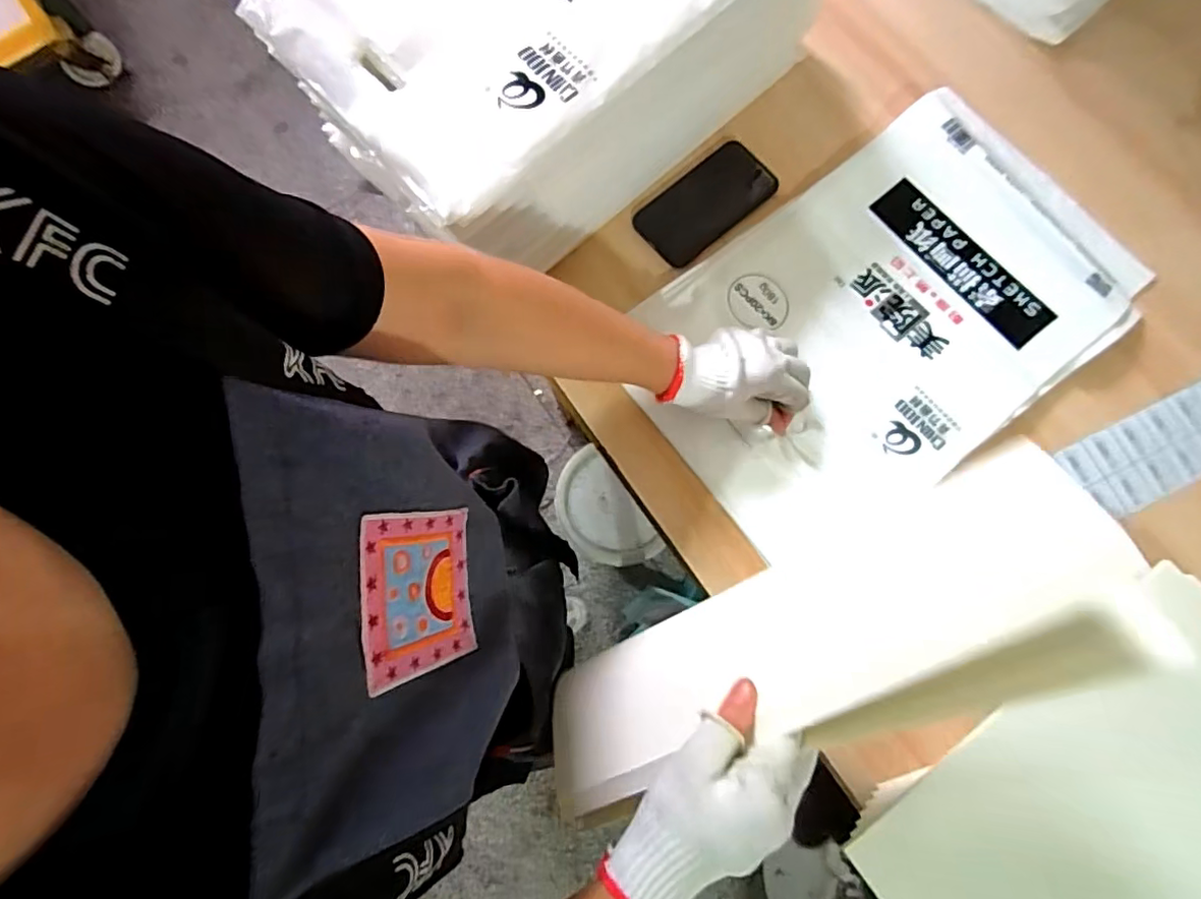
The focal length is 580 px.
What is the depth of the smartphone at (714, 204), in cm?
61.8
